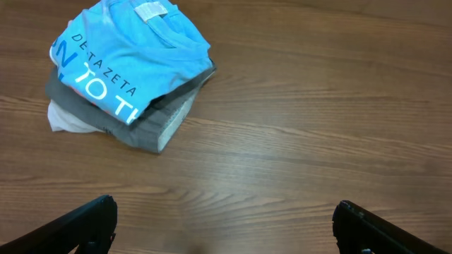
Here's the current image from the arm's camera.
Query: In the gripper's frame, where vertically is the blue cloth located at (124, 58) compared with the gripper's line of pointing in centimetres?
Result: Up 1.1 centimeters
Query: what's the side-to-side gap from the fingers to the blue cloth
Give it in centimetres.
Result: Left 16.0 centimeters
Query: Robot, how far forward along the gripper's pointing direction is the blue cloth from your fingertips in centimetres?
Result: 29.7 centimeters
